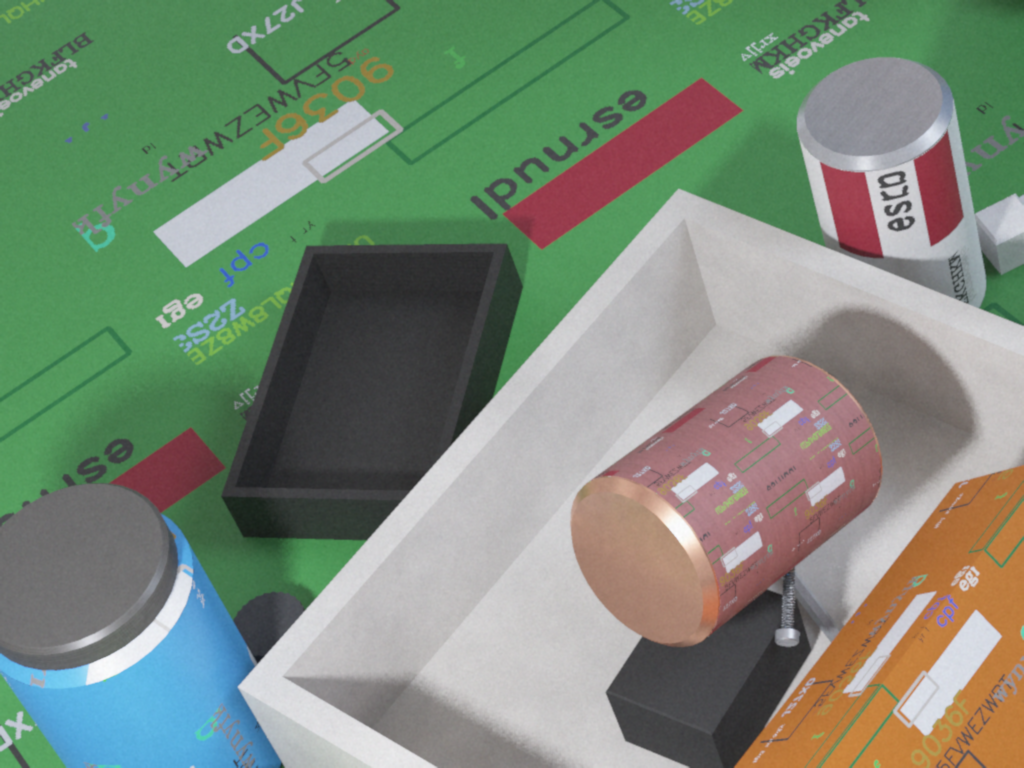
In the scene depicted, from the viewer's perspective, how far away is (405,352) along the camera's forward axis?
4.193 feet

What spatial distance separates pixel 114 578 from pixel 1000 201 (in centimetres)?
44.0

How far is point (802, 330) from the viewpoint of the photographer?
119.3 centimetres

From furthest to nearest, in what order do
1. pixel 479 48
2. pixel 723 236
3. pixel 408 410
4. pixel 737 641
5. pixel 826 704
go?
pixel 479 48 > pixel 408 410 > pixel 723 236 > pixel 737 641 > pixel 826 704

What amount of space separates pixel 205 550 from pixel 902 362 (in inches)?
12.87

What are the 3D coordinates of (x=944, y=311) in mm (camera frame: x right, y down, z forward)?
(178, -30, 1116)

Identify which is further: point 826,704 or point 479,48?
point 479,48

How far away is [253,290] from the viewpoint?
52.55 inches

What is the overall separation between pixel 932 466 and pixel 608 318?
0.500 ft

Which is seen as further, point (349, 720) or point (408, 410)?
point (408, 410)

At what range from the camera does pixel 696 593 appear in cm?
100.9

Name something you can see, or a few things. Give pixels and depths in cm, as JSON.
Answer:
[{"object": "block", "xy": [1002, 233], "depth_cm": 120.6}, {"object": "can", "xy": [893, 174], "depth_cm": 112.0}]

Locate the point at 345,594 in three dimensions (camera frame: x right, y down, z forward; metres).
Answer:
(-0.068, 0.085, 1.100)

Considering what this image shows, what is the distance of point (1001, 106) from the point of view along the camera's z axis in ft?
4.223

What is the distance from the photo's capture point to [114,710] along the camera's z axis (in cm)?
105.4

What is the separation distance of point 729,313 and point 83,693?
353 millimetres

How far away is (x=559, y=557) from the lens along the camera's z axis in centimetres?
117.7

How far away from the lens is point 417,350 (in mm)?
1277
